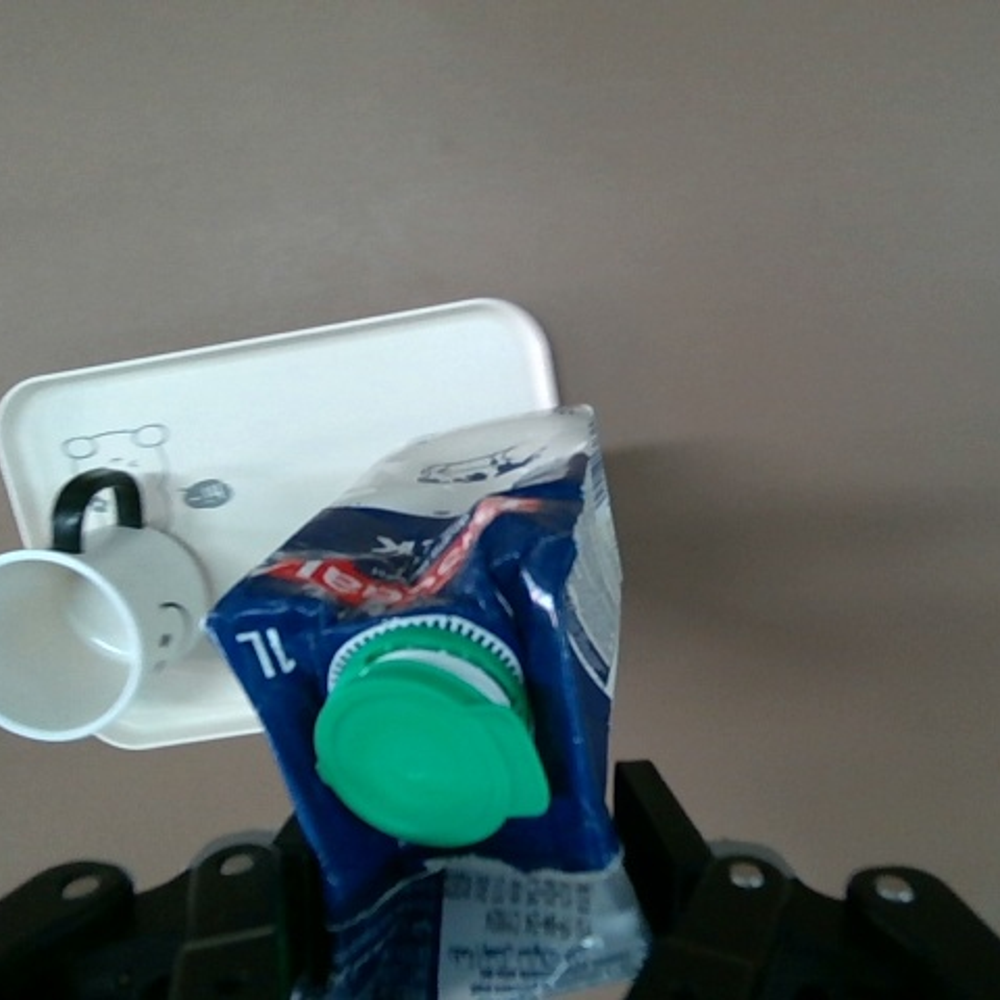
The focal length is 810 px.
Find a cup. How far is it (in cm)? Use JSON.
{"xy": [55, 634], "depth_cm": 44.7}
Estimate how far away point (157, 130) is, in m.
0.421
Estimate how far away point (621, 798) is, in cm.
14.4
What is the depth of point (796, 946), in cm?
10.3
